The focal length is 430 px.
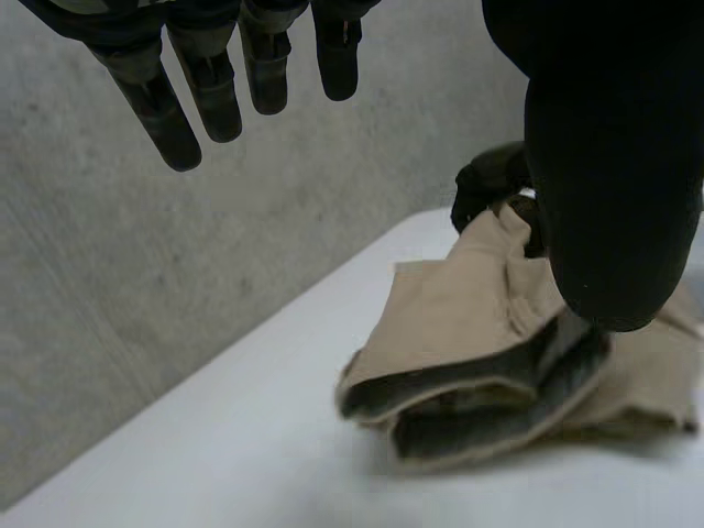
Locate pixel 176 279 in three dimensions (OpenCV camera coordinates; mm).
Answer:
(-272, 19, 665)

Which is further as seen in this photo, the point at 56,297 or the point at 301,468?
the point at 56,297

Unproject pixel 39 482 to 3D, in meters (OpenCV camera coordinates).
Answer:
(-0.402, 0.275, 0.549)

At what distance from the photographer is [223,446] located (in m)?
0.450

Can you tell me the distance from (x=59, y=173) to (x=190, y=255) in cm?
20.4

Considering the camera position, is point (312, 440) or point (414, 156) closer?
point (312, 440)

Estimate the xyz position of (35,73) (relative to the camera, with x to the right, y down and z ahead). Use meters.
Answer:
(-0.413, -0.254, 0.558)

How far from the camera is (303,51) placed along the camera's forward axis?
82.2 cm

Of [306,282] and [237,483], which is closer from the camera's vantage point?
[237,483]

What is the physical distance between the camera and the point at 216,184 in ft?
2.324

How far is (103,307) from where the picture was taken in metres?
0.601

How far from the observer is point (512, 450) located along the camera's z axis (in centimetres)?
30.7

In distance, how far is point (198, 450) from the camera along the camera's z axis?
464 mm

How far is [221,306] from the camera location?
0.710 metres

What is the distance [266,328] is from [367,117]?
1.641 ft

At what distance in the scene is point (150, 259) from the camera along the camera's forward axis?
0.641 metres

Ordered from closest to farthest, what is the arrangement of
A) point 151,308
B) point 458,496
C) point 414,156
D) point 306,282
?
point 458,496 → point 151,308 → point 306,282 → point 414,156

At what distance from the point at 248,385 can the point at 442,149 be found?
77.6 cm

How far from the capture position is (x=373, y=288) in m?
0.674

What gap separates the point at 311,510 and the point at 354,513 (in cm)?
3.7

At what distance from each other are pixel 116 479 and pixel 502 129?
122.1cm

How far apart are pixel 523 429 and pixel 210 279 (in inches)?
21.19

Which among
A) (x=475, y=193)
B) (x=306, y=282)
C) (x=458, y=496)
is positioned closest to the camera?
(x=458, y=496)
